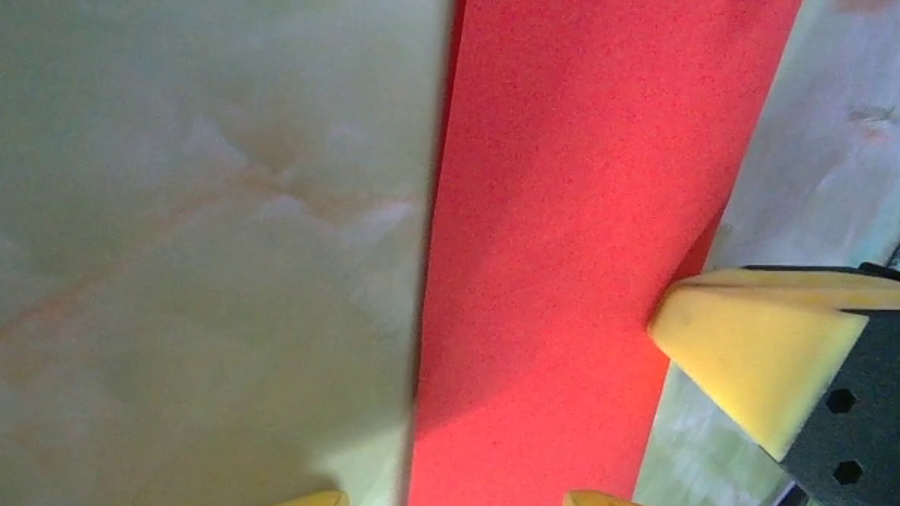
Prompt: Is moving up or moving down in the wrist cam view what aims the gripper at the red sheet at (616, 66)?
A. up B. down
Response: A

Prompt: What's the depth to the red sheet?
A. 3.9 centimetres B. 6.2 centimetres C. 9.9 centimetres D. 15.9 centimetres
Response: C

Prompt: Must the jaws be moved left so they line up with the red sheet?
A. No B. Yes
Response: A

